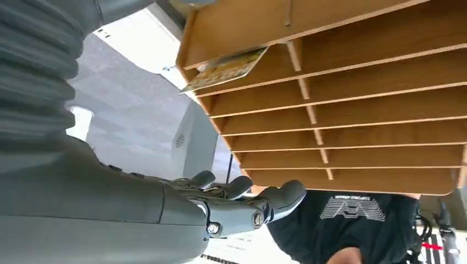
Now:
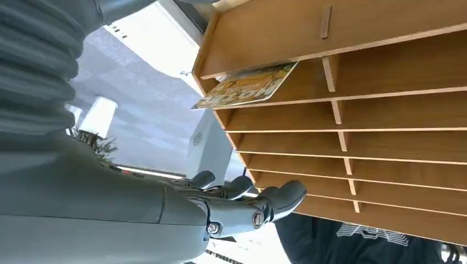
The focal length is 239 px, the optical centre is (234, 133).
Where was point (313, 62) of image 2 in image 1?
[280, 49]
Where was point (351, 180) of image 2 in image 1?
[322, 149]
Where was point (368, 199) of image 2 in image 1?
[339, 165]
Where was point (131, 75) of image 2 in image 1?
[107, 82]
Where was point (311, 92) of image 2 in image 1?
[281, 73]
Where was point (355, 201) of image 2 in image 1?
[327, 169]
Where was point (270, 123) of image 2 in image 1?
[249, 105]
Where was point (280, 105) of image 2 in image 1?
[255, 88]
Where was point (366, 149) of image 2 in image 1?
[331, 119]
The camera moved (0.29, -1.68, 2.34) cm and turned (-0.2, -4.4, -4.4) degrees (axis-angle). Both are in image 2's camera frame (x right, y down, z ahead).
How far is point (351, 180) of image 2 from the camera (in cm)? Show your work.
Match in image 1: (322, 149)
Lens distortion: small
Without the rotation = (322, 149) rotated by (0.2, 4.4, 4.4) degrees = (342, 156)
Disparity in y = 156 - 180 = -24 px
Pixels from centre = 156 - 133 = 23 px
Depth = (focal length * move down - pixels from centre * move ahead) / disparity = (239 * (-1.68) - 23 * 2.34) / (-24) = (-401.52 - 53.82) / (-24) = -455.34 / (-24) = 19.0 cm
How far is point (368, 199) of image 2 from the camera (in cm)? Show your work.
Match in image 1: (339, 165)
Lens distortion: small
Without the rotation = (339, 165) rotated by (0.2, 4.4, 4.4) degrees = (359, 174)
Disparity in y = 174 - 199 = -25 px
Pixels from centre = 174 - 133 = 41 px
Depth = (focal length * move down - pixels from centre * move ahead) / disparity = (239 * (-1.68) - 41 * 2.34) / (-25) = (-401.52 - 95.94) / (-25) = -497.46 / (-25) = 19.9 cm
